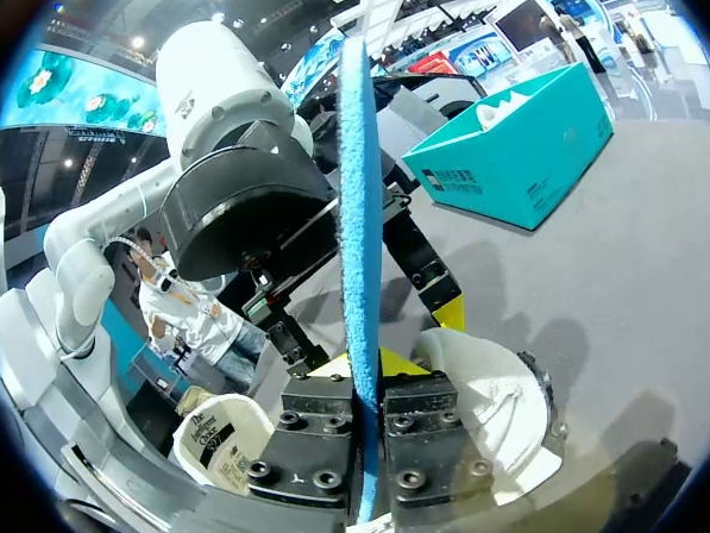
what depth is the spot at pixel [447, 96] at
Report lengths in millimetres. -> 2145mm.
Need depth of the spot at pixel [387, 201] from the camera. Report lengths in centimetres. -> 12.6cm.
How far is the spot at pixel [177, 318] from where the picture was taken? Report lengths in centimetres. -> 117.6cm.
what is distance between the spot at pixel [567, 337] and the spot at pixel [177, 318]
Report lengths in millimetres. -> 1601mm.
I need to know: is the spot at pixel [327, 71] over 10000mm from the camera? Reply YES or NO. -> NO.
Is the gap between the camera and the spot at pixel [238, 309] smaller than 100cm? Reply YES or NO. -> NO.
